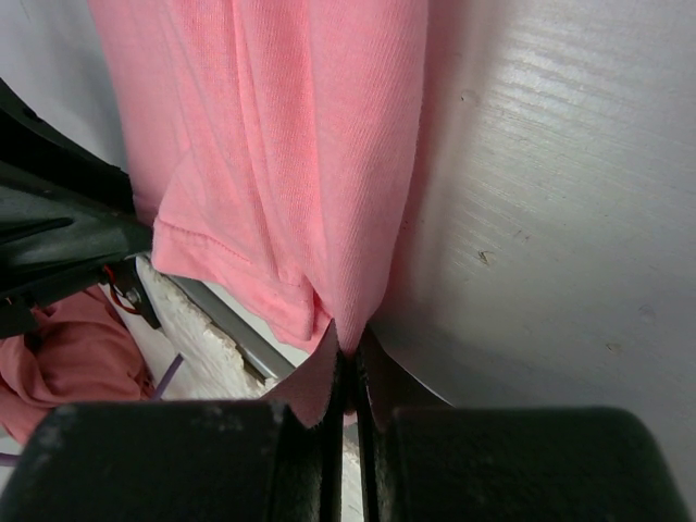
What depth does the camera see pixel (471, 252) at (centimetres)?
10.1 centimetres
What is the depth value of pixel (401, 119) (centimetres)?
9.0 centimetres
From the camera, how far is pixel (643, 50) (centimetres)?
6.2 centimetres
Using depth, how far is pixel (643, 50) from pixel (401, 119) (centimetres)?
4.3 centimetres
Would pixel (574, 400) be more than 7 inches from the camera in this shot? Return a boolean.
false
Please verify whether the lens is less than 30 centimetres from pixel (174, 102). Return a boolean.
true
